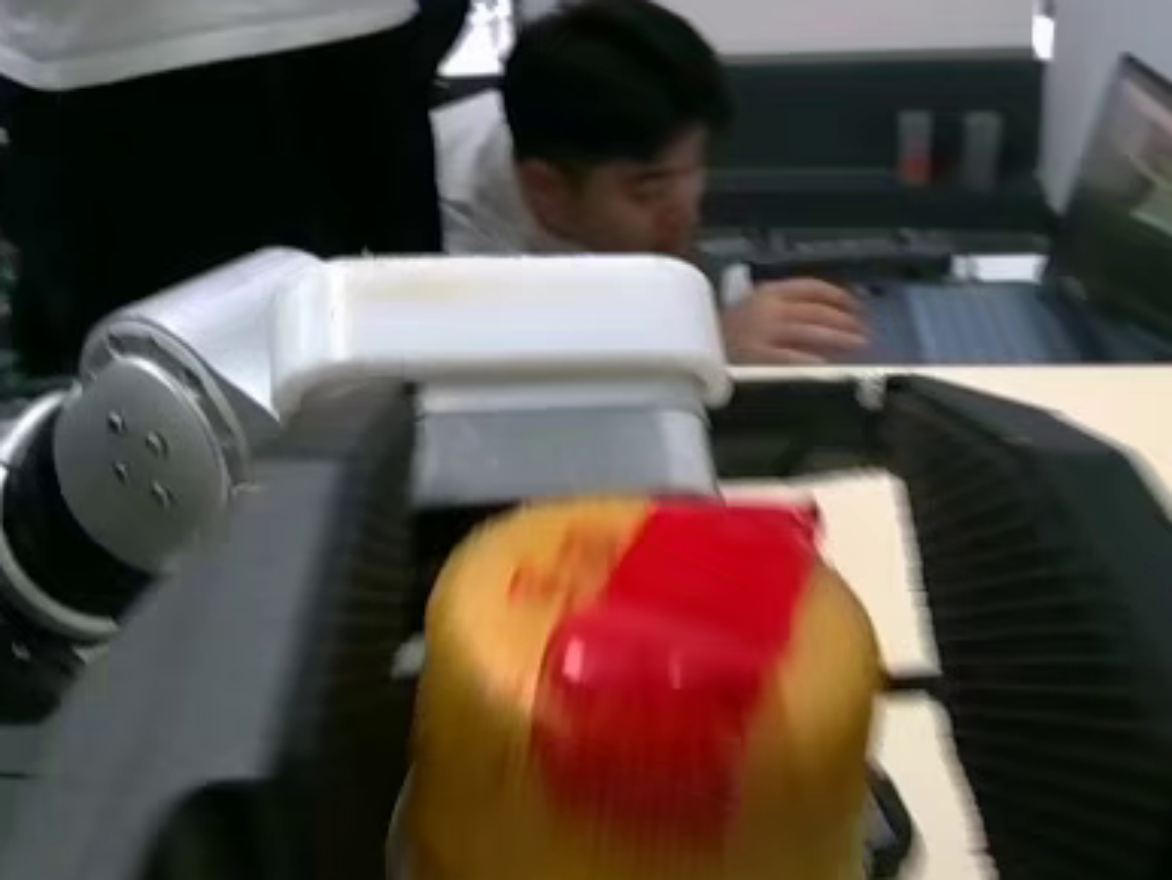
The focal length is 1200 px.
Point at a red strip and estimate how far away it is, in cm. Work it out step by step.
Pixel: (657, 672)
Edges: (567, 618), (766, 685)
Size in the image = √((766 − 567)² + (685 − 618)²) = 210 px
Physical size ≈ 1.3 cm
Depth = focal length × physical size ÷ size in the image = 1200 × 1.3 ÷ 210 = 7.4 cm
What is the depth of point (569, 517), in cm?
8.5
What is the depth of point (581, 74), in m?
0.933
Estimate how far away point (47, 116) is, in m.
0.902
